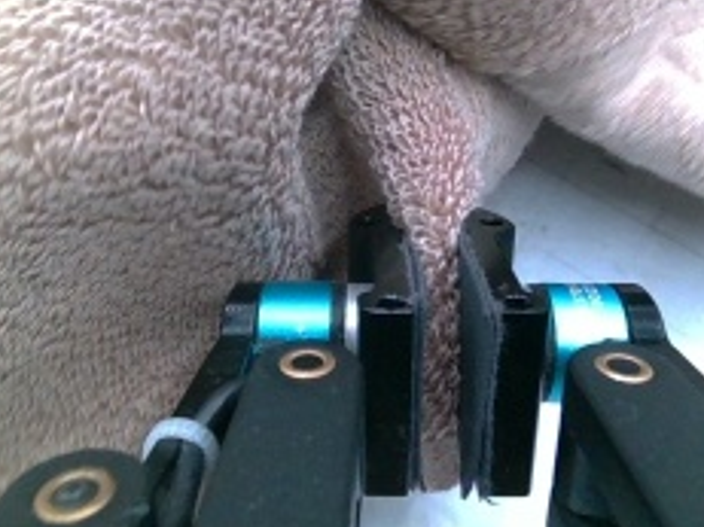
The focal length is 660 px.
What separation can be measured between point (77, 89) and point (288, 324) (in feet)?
0.12

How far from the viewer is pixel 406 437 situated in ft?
0.28

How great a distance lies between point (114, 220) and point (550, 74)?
0.265 ft

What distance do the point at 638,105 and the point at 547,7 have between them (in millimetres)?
44

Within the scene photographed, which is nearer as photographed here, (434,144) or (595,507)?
(595,507)

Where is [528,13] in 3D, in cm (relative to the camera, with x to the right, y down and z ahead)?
(2.8, -3.9, 10.0)

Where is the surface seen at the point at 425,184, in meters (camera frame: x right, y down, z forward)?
(0.012, -0.013, 0.103)

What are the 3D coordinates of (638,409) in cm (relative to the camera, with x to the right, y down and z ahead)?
(2.8, 1.4, 6.4)

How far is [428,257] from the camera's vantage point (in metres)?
0.10

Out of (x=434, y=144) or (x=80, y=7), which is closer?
(x=80, y=7)

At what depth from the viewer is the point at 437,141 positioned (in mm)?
106

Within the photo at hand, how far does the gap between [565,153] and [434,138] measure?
0.08 metres

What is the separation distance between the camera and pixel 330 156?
108 mm

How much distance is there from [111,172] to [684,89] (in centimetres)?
11.6

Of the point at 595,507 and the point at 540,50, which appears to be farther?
the point at 540,50

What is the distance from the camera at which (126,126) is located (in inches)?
3.15

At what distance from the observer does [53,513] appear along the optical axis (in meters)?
0.06

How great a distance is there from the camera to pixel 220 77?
0.08 m

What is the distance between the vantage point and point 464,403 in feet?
0.31

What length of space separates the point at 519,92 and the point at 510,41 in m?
0.03

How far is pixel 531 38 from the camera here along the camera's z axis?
10.5cm
